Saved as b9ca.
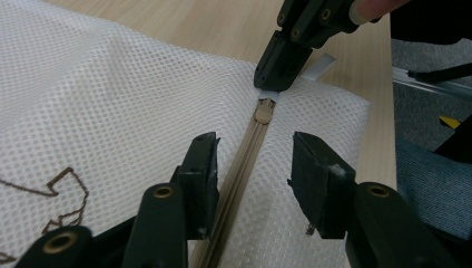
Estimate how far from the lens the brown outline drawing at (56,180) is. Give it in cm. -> approx. 13.8 cm
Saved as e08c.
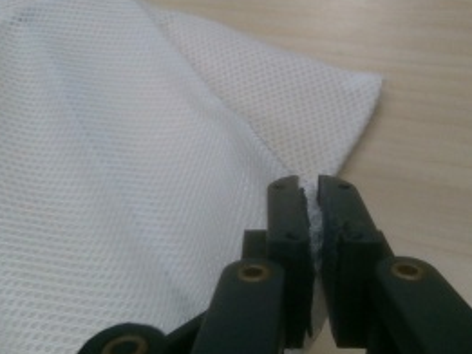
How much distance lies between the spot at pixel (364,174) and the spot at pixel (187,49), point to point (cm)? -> approx. 12.2 cm
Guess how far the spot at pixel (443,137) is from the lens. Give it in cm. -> approx. 19.2 cm
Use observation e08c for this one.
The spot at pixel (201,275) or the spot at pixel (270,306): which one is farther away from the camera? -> the spot at pixel (201,275)
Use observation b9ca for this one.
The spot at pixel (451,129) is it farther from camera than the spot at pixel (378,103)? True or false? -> true
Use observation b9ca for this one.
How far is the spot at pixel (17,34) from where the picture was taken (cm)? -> approx. 19.0 cm
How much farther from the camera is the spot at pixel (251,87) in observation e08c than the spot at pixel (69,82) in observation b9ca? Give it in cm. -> 4.9 cm
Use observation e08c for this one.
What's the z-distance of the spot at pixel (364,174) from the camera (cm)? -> approx. 19.3 cm
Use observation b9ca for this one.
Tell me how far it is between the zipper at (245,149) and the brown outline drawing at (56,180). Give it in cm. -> approx. 11.2 cm
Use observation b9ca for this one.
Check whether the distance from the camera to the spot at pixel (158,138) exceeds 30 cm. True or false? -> false
